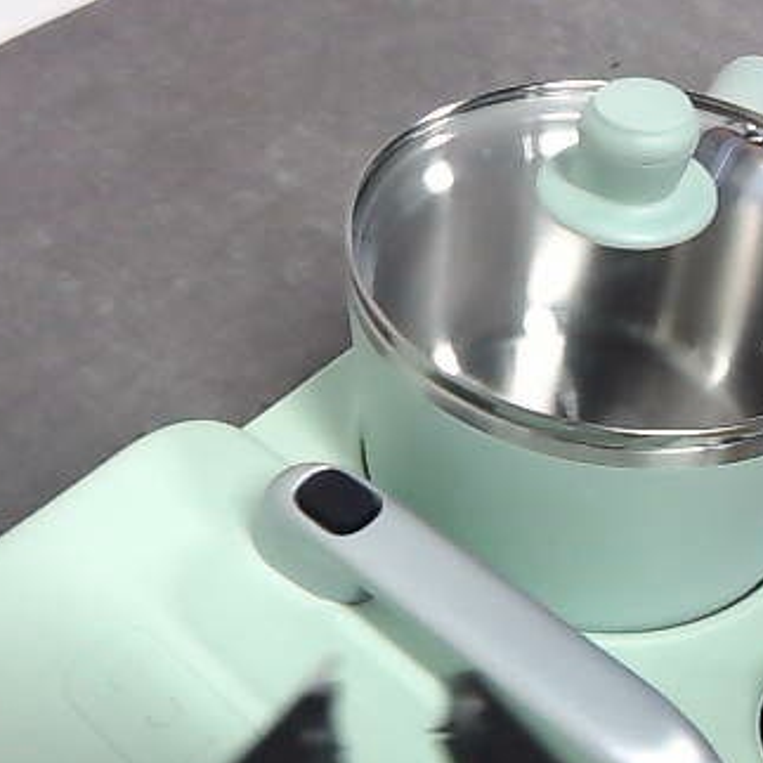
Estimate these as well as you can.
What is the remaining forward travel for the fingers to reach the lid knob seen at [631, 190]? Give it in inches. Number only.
7.3
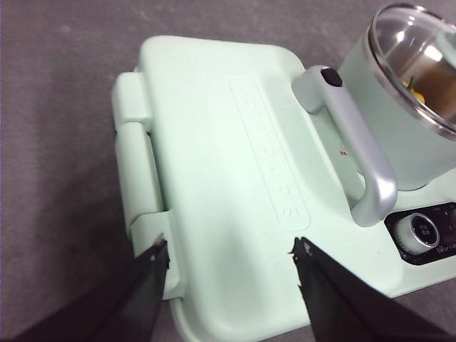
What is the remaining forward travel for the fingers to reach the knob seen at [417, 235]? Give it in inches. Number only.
5.6
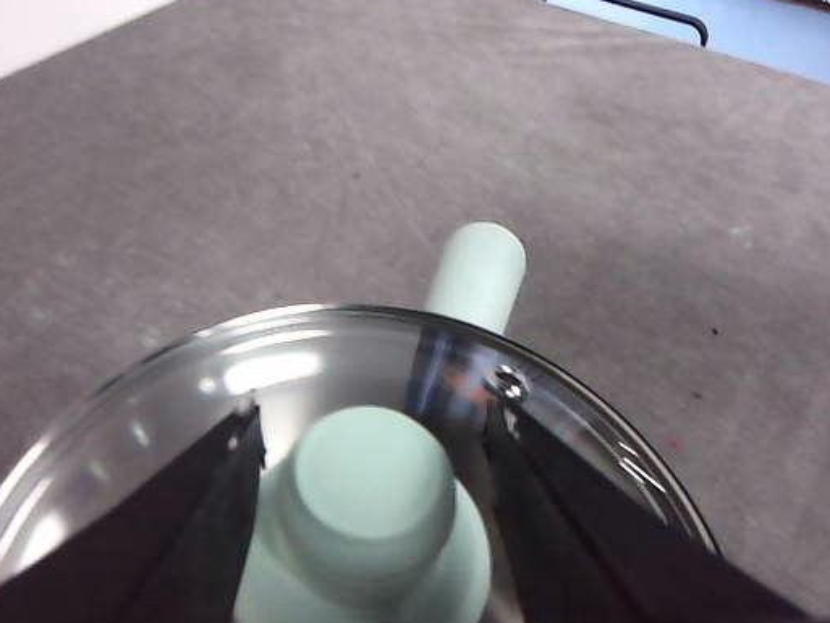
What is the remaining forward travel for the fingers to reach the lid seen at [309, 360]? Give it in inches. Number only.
2.5
